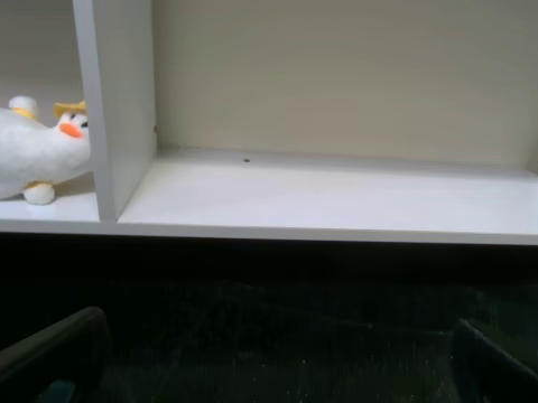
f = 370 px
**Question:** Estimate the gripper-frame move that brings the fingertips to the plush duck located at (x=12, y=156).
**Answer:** 218 mm left, then 28 mm down, then 194 mm forward.

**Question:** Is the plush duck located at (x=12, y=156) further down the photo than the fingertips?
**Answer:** Nope.

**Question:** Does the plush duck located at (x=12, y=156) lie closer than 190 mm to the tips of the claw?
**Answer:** Nope.

